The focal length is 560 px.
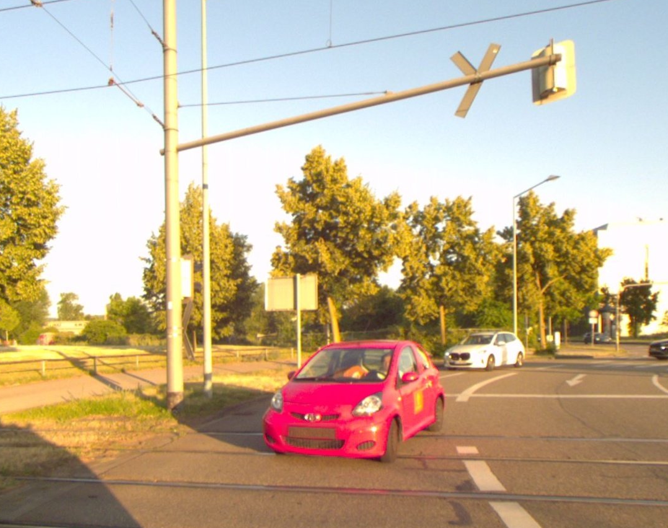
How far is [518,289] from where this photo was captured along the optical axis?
42138mm

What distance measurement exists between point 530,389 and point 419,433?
9331 mm

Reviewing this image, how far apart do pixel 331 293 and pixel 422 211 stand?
11901mm

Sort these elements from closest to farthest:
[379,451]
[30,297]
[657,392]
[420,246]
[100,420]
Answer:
[379,451]
[100,420]
[657,392]
[30,297]
[420,246]

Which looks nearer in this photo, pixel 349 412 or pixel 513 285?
pixel 349 412

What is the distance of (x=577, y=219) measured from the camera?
122 ft

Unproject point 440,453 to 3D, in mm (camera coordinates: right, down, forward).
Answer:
(1417, 2583, 7605)

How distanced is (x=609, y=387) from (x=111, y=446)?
1383 centimetres

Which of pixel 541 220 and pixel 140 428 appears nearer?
pixel 140 428

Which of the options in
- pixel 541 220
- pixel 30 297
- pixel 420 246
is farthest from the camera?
pixel 541 220

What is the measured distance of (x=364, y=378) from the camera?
8490mm

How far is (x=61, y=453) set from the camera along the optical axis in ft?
24.8

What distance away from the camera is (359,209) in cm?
2205

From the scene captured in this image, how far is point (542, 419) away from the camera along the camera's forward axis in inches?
415

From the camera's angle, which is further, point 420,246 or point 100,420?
point 420,246

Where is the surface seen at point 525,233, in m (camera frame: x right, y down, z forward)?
(12.09, -1.72, 38.68)

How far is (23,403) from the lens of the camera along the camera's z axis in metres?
13.1

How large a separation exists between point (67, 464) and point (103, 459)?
648mm

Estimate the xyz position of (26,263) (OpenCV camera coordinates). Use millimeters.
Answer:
(-10155, -62, 17689)

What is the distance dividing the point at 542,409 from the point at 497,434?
129 inches

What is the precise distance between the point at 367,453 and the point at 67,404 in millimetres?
9672

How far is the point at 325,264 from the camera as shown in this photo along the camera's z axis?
21.1 metres

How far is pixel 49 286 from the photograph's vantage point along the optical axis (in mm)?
18332
